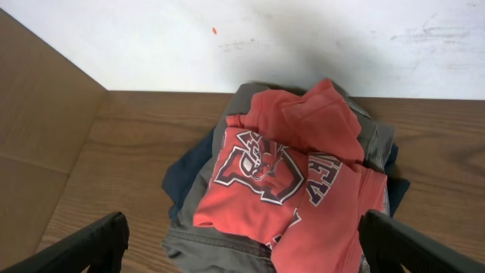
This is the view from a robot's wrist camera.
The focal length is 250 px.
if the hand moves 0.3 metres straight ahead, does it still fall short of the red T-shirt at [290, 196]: no
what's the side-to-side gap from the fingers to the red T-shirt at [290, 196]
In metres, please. right 0.049 metres
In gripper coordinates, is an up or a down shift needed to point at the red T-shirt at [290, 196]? down
